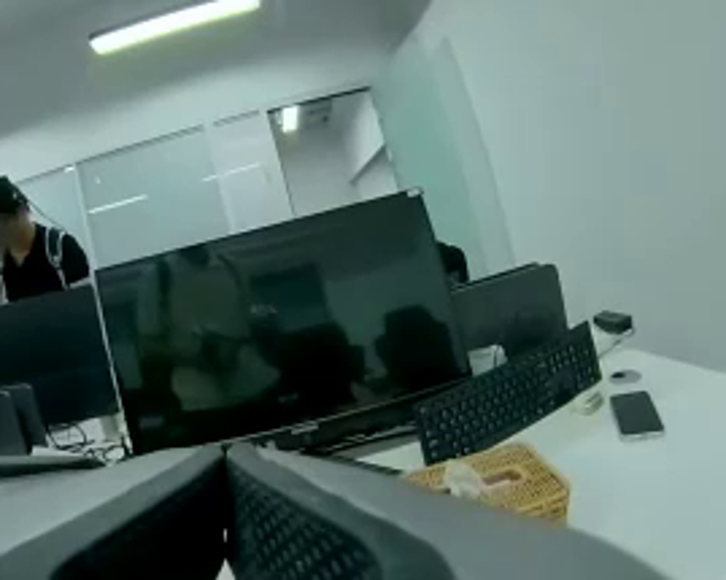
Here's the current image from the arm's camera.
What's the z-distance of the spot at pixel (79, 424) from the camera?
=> 0.99 meters
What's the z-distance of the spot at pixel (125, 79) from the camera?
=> 2.81 meters
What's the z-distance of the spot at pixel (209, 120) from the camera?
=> 3.06 meters
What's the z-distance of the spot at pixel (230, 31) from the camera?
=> 3.02 meters
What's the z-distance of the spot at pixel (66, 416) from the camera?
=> 0.92 meters
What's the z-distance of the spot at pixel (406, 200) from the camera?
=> 0.76 meters
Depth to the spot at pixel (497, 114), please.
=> 2.35 meters
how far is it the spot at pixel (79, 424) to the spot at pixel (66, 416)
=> 0.08 meters
